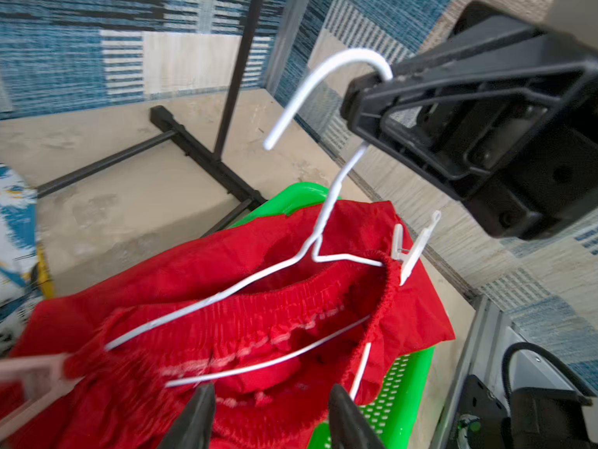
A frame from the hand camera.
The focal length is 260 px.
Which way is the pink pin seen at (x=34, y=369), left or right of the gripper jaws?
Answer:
Left
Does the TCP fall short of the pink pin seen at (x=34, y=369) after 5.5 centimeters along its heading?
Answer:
No
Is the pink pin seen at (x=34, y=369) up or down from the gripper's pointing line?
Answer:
Down
